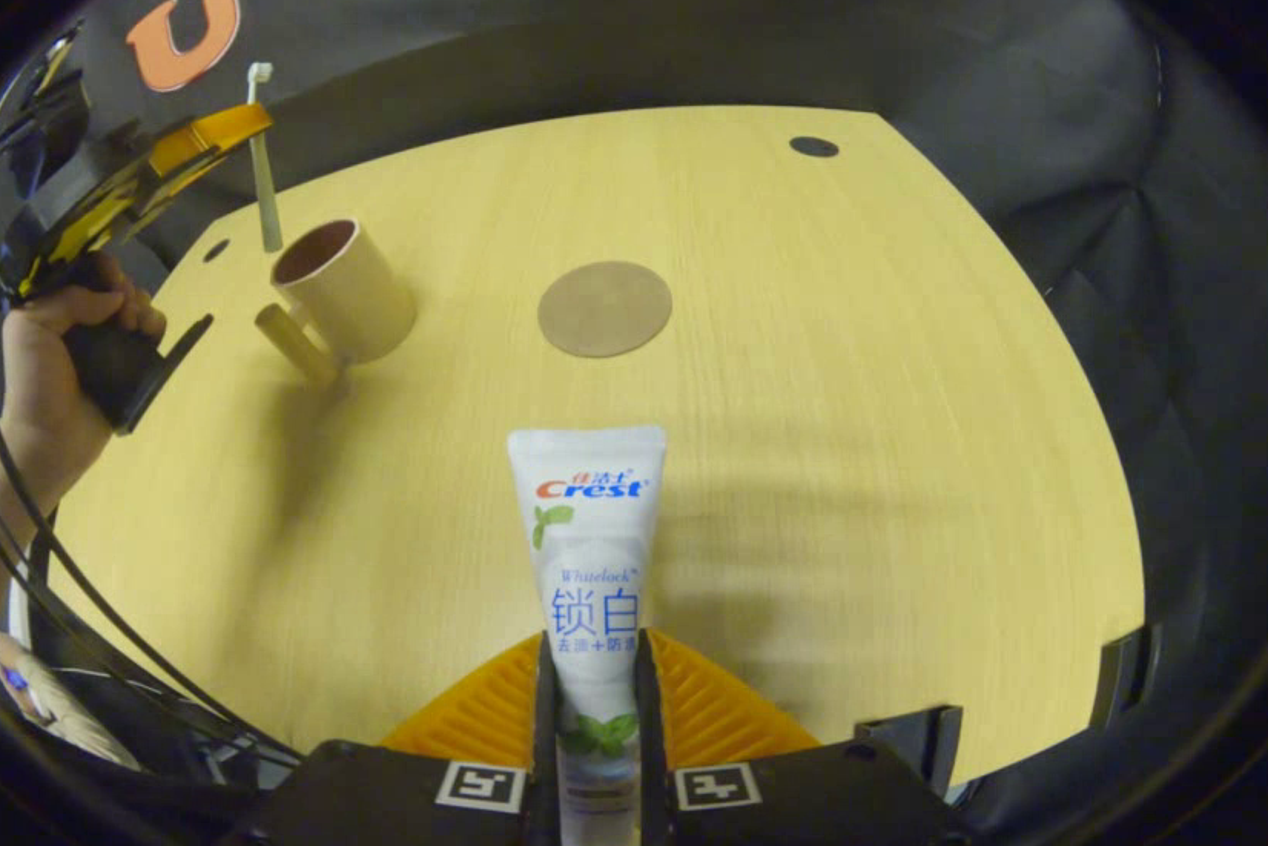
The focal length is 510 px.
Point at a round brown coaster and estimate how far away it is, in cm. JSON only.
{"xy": [605, 307], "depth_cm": 33.6}
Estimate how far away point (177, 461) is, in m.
0.37
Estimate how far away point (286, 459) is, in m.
0.33
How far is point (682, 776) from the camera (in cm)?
7.1
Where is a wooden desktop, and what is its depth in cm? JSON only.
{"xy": [849, 436], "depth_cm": 26.2}
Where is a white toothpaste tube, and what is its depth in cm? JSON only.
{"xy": [588, 553], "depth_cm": 13.5}
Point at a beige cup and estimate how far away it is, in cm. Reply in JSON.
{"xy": [340, 292], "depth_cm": 30.0}
